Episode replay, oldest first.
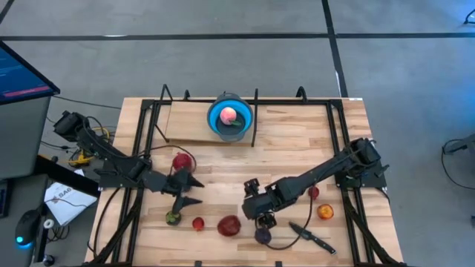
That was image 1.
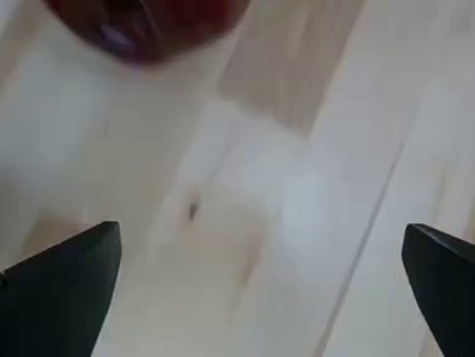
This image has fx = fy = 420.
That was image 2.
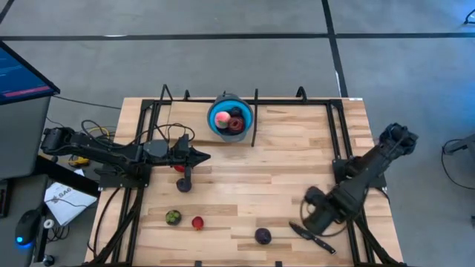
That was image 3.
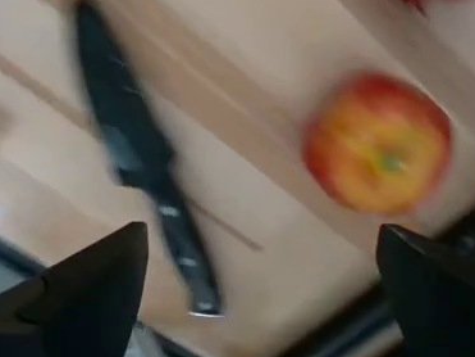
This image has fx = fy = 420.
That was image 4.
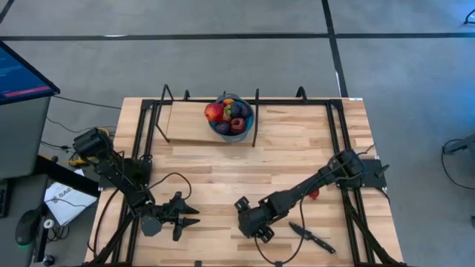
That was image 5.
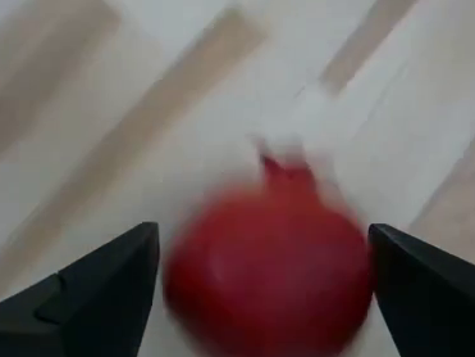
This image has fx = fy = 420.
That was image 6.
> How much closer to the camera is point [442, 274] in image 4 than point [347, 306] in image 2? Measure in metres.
0.103 m
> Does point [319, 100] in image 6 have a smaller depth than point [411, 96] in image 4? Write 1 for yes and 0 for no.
1
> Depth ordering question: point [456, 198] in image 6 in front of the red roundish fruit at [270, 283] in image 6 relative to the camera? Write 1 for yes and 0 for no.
0
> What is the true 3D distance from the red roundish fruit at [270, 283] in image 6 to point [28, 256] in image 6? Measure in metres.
about 0.065 m
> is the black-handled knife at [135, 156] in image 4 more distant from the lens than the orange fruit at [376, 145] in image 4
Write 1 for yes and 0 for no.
1
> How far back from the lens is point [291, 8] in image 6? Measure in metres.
about 0.126 m
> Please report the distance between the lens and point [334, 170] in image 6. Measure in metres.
about 0.123 m
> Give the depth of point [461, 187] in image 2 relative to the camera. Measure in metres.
about 0.196 m
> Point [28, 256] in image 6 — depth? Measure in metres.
about 0.105 m
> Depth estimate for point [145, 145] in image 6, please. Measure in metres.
about 0.114 m
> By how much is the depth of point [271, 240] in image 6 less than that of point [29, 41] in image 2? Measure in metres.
0.076 m
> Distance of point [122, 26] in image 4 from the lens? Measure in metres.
about 0.193 m
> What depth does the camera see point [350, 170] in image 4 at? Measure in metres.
about 0.172 m
